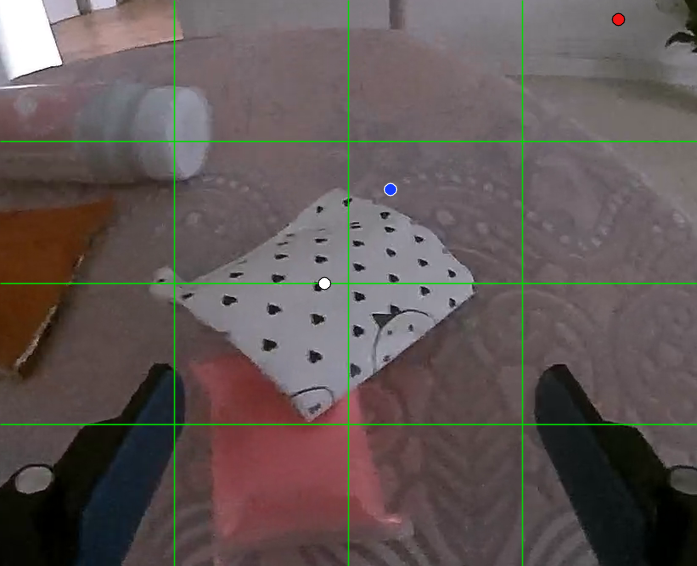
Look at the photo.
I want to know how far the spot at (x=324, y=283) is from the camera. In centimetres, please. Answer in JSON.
{"value_cm": 13.4}

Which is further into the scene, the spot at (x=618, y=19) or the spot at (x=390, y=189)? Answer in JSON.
{"value": "spot at (x=618, y=19)"}

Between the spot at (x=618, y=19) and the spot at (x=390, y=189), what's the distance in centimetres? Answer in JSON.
{"value_cm": 173.9}

